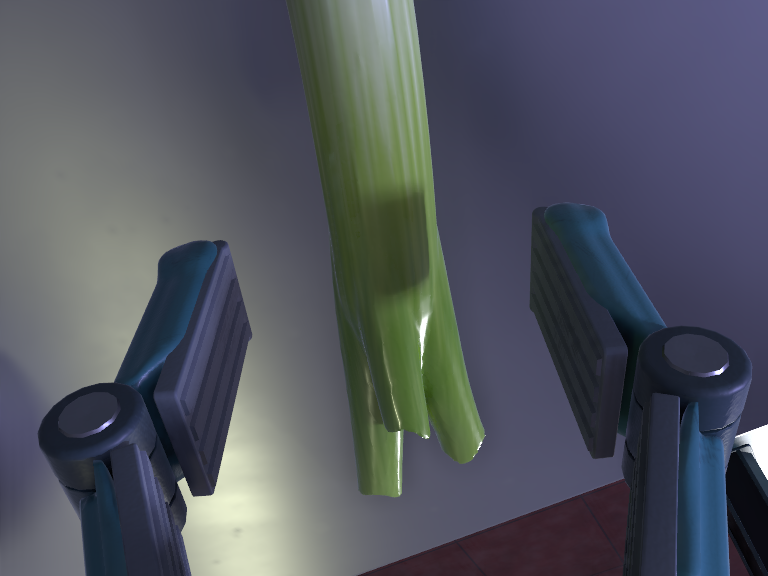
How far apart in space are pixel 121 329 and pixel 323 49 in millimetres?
104

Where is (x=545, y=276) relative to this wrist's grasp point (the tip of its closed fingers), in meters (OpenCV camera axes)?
(0.030, -0.006, -0.005)

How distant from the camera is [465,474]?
236mm

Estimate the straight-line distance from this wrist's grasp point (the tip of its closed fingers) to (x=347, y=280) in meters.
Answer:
0.03

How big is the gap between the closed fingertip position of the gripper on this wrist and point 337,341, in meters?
0.07

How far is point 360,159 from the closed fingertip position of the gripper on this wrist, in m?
0.03

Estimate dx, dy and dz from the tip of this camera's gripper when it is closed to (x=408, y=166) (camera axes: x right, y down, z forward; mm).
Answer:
(4, -29, 10)

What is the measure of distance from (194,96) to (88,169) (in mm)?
33

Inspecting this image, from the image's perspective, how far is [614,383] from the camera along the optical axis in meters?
0.11

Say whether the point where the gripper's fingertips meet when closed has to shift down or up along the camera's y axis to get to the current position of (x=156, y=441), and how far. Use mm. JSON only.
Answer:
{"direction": "down", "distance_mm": 20}

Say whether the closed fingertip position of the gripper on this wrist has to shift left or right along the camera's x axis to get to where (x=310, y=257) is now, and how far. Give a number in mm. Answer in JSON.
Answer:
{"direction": "left", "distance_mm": 20}

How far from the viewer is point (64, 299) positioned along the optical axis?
188mm

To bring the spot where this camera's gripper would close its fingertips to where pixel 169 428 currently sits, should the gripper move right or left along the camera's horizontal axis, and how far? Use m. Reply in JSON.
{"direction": "left", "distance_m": 0.033}

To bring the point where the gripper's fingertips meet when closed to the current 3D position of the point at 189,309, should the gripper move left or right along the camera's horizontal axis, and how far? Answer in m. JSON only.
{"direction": "left", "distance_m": 0.034}

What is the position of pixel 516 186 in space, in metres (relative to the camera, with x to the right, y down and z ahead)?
(0.033, -0.025, 0.173)

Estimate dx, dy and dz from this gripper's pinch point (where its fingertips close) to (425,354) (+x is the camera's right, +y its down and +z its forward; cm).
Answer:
(1.0, 1.4, 4.5)

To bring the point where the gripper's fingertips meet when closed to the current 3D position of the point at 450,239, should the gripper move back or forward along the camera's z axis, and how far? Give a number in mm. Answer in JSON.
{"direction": "forward", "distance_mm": 45}

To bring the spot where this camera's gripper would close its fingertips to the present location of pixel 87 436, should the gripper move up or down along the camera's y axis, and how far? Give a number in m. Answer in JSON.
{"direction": "down", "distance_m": 0.017}

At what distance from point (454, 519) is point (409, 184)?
14.6cm

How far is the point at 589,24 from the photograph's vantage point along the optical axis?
0.15m
